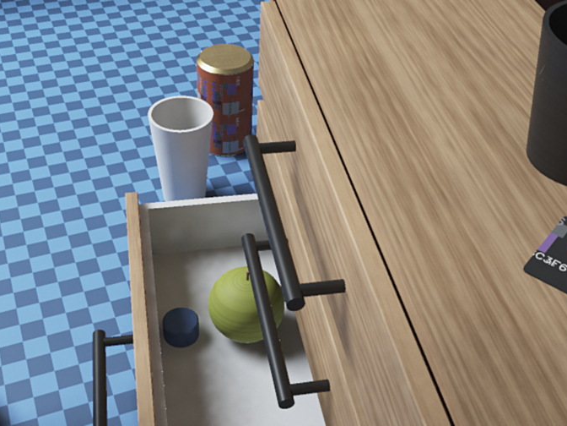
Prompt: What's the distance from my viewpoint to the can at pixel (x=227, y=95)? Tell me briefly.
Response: Around 0.845 m.

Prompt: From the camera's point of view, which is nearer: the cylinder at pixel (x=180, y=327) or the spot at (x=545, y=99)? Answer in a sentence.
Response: The spot at (x=545, y=99) is closer to the camera.

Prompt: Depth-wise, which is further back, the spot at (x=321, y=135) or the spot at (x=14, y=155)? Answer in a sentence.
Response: The spot at (x=14, y=155) lies farther out.

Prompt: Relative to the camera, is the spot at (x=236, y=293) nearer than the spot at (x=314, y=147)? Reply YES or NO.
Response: NO

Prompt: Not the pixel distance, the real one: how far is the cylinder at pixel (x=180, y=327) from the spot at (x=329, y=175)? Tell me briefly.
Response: ~0.279 m

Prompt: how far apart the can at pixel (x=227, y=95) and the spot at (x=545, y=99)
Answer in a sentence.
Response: That's roughly 0.499 m.

